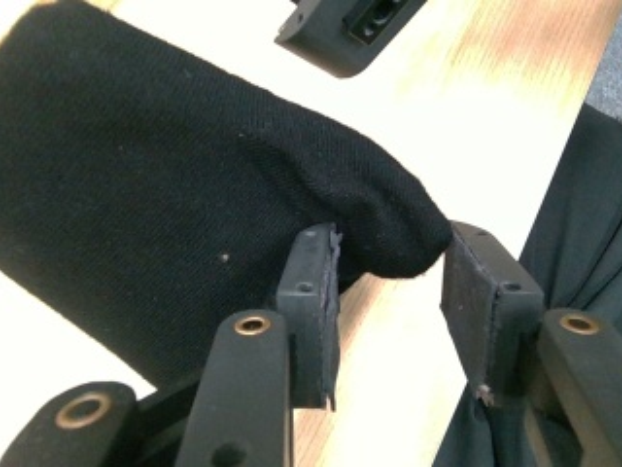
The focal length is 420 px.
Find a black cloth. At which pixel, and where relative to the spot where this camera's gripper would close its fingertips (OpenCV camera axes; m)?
(160, 195), offset (-0.058, -0.016, -0.003)

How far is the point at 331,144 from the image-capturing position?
8.8 cm

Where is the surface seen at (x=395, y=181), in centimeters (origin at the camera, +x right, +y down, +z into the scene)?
(1.8, -1.1, 8.8)

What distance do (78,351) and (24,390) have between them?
1.8 centimetres

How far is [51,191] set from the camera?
0.10 m

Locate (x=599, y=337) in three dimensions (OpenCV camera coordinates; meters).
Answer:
(0.045, 0.016, 0.061)

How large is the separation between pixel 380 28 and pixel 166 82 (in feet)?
0.17

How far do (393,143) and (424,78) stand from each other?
3.0 centimetres

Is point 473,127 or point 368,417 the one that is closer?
point 368,417

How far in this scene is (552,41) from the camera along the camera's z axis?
6.41 inches

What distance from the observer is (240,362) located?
0.06 m

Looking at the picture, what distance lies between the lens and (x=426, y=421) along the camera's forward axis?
0.420 ft

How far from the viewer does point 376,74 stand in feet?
0.52

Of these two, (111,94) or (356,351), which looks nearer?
(111,94)

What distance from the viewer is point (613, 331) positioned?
0.06 m

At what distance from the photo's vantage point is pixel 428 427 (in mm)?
127

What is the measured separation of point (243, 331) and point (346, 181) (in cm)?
3.8

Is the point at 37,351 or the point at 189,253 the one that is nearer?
the point at 189,253
